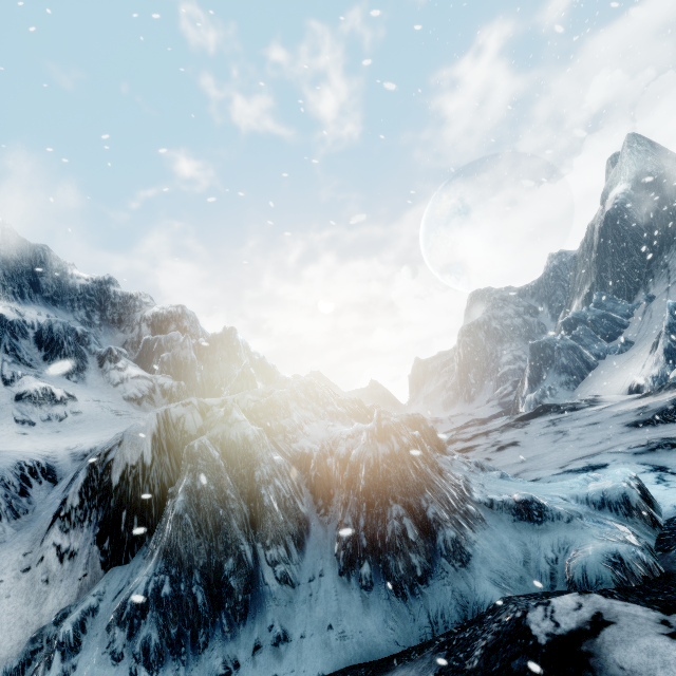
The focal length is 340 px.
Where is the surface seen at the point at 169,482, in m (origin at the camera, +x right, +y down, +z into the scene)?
(-3.54, 3.03, 7.09)

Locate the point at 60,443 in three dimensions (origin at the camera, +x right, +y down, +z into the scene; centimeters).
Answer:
(-1000, 379, 1220)

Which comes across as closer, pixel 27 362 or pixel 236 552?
pixel 236 552

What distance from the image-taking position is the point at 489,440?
906 inches

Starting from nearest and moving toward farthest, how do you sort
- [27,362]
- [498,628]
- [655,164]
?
1. [498,628]
2. [27,362]
3. [655,164]

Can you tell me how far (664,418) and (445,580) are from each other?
14513 millimetres

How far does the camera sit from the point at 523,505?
610cm

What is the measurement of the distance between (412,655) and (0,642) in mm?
6201

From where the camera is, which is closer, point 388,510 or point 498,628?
point 498,628

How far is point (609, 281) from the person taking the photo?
44.7 m

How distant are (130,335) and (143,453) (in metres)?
24.6

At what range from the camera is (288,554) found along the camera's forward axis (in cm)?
607

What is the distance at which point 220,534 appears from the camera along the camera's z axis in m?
6.04

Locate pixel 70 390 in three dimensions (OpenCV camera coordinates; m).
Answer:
(-13.73, 2.68, 17.33)

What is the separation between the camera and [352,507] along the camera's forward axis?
643cm

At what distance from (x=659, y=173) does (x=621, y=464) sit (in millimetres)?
56160

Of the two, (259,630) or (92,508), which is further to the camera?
(92,508)

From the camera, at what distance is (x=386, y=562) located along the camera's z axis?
5477 mm

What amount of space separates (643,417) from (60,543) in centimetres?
2018

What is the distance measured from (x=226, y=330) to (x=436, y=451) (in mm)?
22183

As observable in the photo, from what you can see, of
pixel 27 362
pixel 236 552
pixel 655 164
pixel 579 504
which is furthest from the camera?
pixel 655 164

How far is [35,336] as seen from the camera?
20828 millimetres

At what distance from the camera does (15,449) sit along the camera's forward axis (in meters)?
10.8
